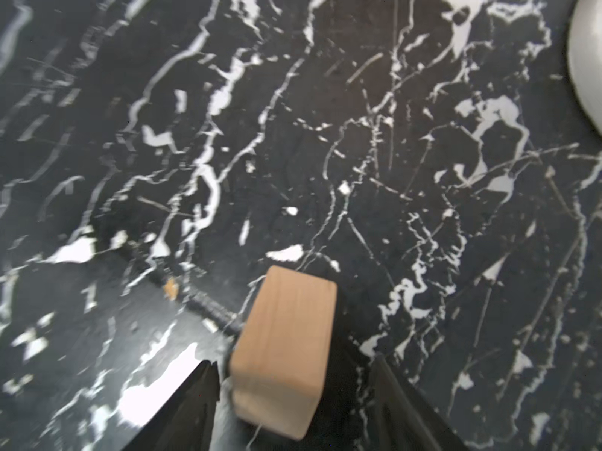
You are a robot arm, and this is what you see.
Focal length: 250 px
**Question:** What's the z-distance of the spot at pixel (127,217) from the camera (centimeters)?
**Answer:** Close to 11.7 centimeters.

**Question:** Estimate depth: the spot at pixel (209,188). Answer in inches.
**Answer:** 4.6 inches from the camera.

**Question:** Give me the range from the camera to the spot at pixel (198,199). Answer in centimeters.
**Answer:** Looks like 11.6 centimeters.

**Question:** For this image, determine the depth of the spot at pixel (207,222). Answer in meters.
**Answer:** Roughly 0.114 meters from the viewpoint.

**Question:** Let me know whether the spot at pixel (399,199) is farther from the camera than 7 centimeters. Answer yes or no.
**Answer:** yes

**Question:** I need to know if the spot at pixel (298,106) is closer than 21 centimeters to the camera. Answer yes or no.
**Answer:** yes

